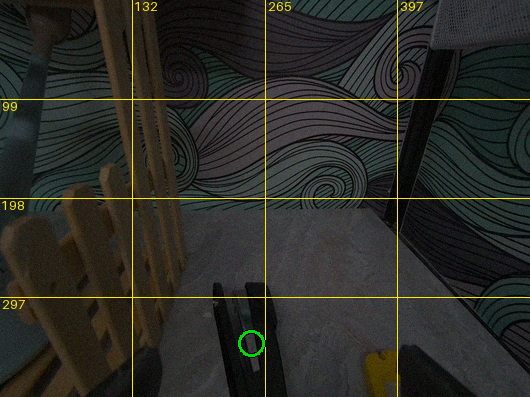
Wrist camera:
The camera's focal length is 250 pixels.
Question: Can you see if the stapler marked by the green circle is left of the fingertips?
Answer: Yes.

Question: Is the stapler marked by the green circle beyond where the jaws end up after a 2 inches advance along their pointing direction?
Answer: Yes.

